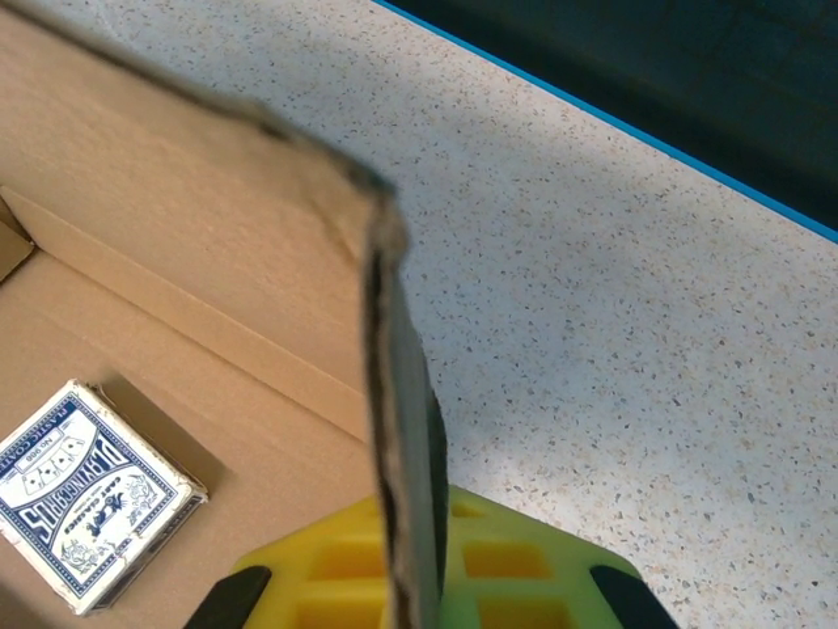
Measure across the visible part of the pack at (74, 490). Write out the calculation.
Actual span ≈ 9.2 cm
Endpoints: (12, 434), (151, 560)
Apparent span = √((151 − 12)² + (560 − 434)²) = 188 px
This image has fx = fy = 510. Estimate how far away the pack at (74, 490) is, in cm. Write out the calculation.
Depth = focal length × actual span ÷ apparent span = 510 × 9.2 ÷ 188 = 25.0 cm
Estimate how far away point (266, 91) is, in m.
0.373
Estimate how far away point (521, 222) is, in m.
0.329
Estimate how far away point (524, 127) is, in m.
0.363
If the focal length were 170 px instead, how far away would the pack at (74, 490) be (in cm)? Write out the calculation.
Depth = focal length × actual span ÷ apparent span = 170 × 9.2 ÷ 188 = 8.3 cm
